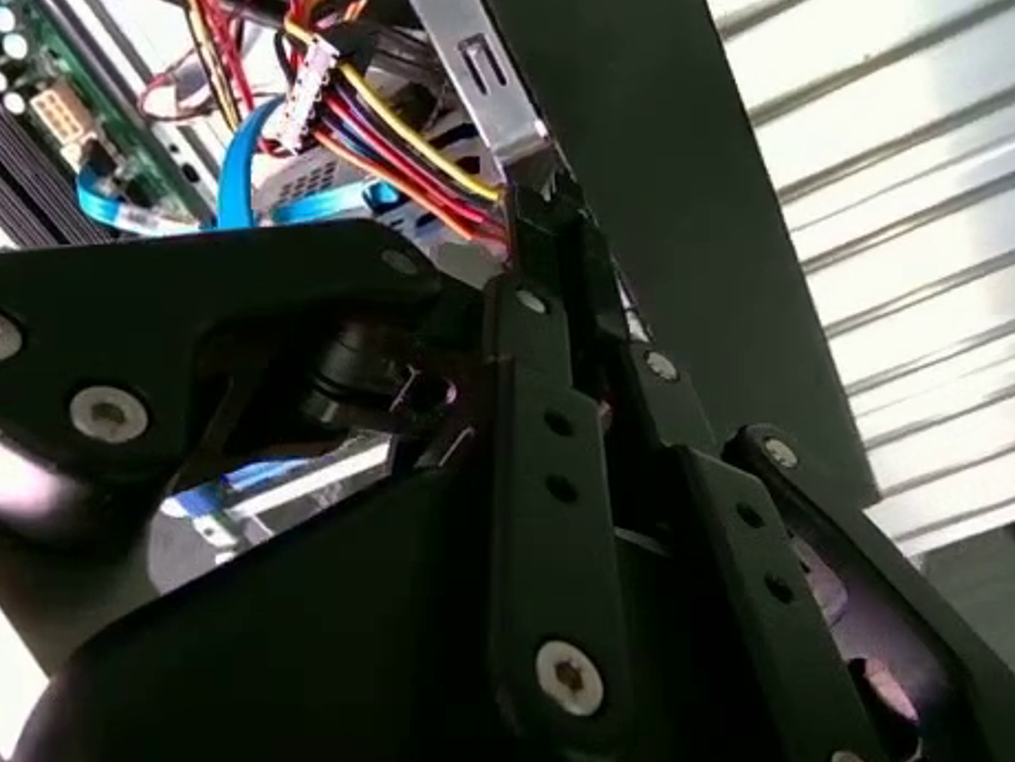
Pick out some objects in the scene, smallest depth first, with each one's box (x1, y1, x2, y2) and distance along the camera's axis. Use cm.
blue cable: [172, 458, 315, 518], 23.8 cm
blue cable: [271, 181, 372, 225], 27.4 cm
blue cable: [75, 165, 121, 227], 29.3 cm

